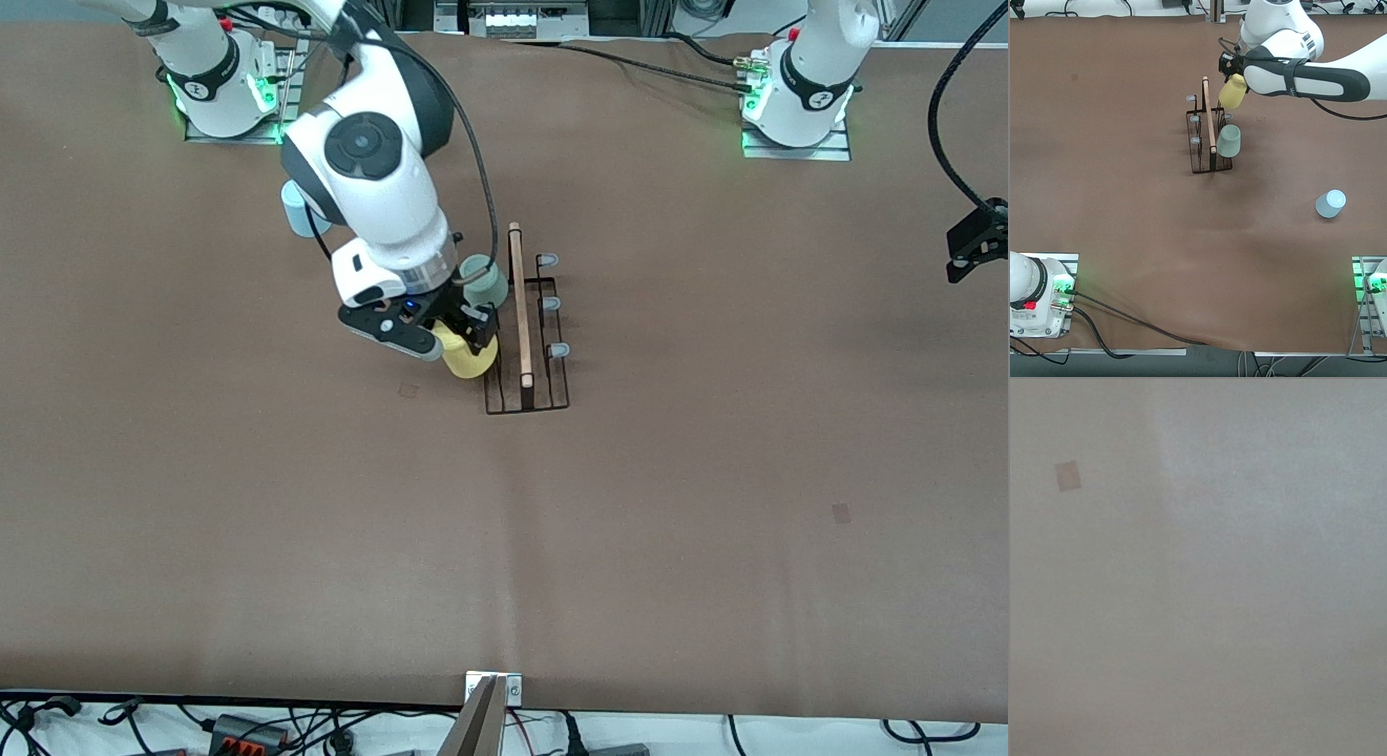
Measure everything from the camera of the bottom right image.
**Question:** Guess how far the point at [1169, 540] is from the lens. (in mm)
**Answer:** 587 millimeters

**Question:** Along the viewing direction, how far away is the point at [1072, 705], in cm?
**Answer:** 57.2 centimeters

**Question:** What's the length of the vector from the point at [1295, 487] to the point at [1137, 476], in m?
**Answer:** 0.167 meters

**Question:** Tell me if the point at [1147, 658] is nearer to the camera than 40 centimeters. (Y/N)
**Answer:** N

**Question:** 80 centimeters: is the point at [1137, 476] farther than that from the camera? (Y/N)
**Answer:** N

